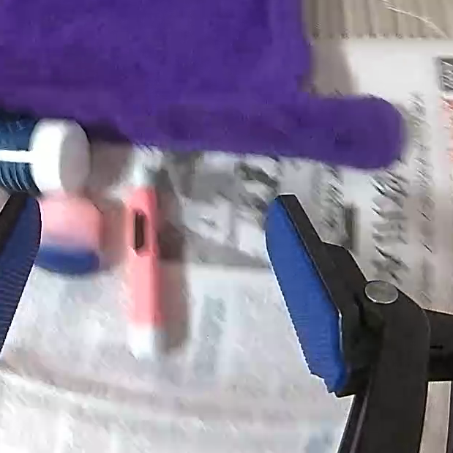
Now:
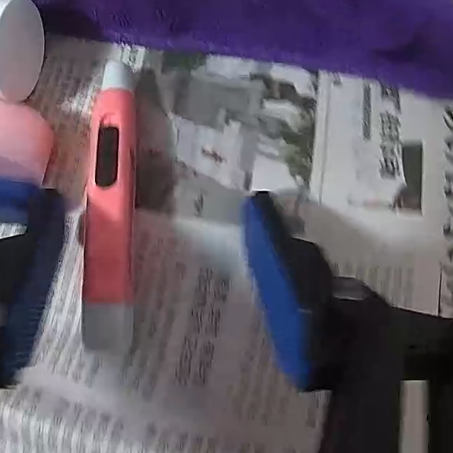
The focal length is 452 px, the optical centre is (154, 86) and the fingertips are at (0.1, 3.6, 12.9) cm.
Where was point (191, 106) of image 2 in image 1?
[194, 190]
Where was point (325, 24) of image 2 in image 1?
[279, 136]
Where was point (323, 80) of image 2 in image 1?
[285, 165]
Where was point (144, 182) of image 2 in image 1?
[165, 244]
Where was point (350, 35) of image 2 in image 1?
[297, 142]
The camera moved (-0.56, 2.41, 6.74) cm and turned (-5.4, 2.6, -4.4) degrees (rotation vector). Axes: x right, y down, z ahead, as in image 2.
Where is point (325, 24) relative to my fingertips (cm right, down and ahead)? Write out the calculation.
Match in image 1: (279, 136)
Lens distortion: too large to triangulate
Depth ≈ 12.3 cm
Right of the camera ≈ 4.9 cm
Down from the camera ≈ -1.8 cm
Offset = (right, down, depth) − fingertips = (4.9, -1.8, 12.3) − (0.1, 3.6, 12.9) = (4.8, -5.4, -0.6) cm
Between the fingers? no
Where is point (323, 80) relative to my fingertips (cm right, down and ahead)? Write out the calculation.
Match in image 1: (285, 165)
Lens distortion: small
Without the rotation = (285, 165) rotated by (5.4, -2.6, 4.4) degrees = (257, 130)
Parallax in x = 257 − 323 = -66 px
Pixels from centre = 257 − 154 = 103 px
Depth = (focal length × move right − pixels from centre × move ahead) ÷ parallax = (452 × (-0.56) − 103 × 6.74) ÷ (-66) = (-253.12 − 694.22) ÷ (-66) = -947.34 ÷ (-66) = 14.4 cm
Right of the camera ≈ 5.6 cm
Down from the camera ≈ -0.2 cm
Offset = (right, down, depth) − fingertips = (5.6, -0.2, 14.4) − (0.1, 3.6, 12.9) = (5.5, -3.8, 1.5) cm
Between the fingers? no
